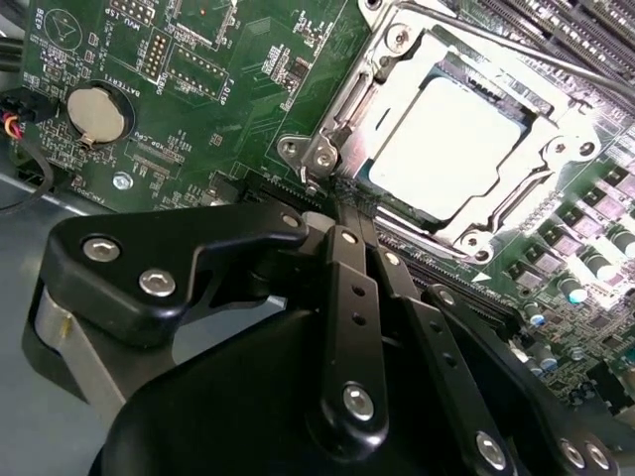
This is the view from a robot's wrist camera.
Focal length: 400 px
The coin battery at (100, 111) and the cpu cover at (397, 80) sit about ten centimetres from each other.
The real-world distance between the surface at (621, 330) and the surface at (132, 373) is approximately twenty-two centimetres.
When the surface at (132, 373) and the coin battery at (100, 111) are compared by distance to the camera, the closer is the surface at (132, 373).
From the viewpoint of this photo, the cpu cover at (397, 80) is thirteen centimetres away.
The distance between the lens and the surface at (154, 42) is thirteen centimetres.
A straight line from the surface at (154, 42) to the surface at (604, 101) would be fifteen centimetres long.
From the lens, the surface at (24, 209) is about fifteen centimetres away.
